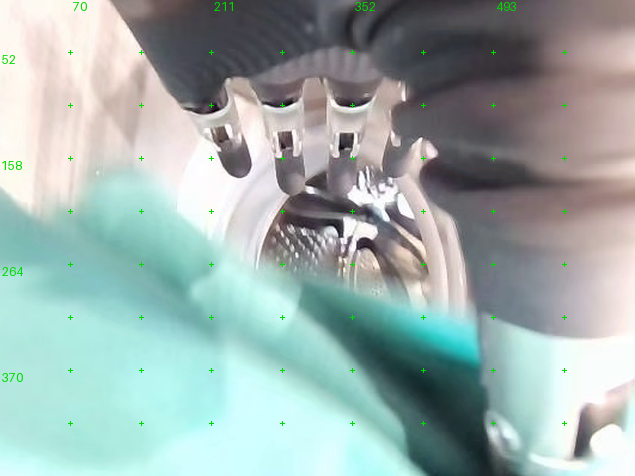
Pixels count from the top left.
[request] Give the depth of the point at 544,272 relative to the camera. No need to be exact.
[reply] Around 60 mm.
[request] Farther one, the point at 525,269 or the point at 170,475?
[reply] The point at 170,475.
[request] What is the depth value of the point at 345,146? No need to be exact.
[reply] Around 167 mm.
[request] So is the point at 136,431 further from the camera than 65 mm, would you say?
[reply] Yes.
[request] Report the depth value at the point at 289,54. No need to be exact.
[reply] Around 83 mm.
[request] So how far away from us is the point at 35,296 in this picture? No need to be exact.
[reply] Around 107 mm.
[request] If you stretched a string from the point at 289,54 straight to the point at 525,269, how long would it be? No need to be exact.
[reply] Around 65 mm.
